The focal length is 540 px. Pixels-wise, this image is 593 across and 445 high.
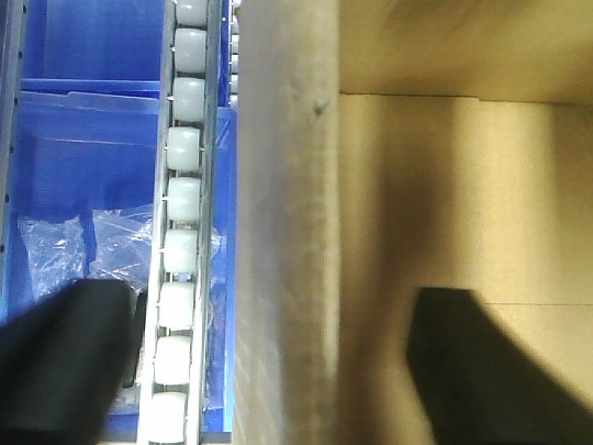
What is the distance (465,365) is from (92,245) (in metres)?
0.803

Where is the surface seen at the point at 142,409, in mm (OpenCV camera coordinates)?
(-97, 117, 341)

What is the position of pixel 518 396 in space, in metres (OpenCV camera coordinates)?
(0.033, 0.026, 0.084)

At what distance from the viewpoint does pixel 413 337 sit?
0.114m

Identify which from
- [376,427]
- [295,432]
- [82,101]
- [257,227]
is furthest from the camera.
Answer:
[82,101]

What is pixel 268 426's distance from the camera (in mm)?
93

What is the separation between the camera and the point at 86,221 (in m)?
0.826

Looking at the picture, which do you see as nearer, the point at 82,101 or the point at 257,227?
the point at 257,227

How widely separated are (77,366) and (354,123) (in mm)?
273

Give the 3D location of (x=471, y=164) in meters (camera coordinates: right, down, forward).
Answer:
(0.108, -0.036, 0.343)

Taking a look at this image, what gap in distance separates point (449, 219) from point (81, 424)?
0.284 metres

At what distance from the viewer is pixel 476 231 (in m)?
0.337

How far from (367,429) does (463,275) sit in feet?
0.343

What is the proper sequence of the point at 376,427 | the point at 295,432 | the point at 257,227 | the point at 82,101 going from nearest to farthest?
the point at 295,432
the point at 257,227
the point at 376,427
the point at 82,101

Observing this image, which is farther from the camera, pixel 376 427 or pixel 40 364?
pixel 376 427

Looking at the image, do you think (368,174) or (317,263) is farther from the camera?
(368,174)

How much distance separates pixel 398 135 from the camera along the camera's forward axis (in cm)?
33.6

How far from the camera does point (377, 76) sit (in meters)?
0.309

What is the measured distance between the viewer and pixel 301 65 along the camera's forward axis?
0.281 ft

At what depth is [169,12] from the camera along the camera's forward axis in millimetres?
421

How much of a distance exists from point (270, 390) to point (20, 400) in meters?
0.037

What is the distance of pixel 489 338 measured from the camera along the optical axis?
0.097 meters
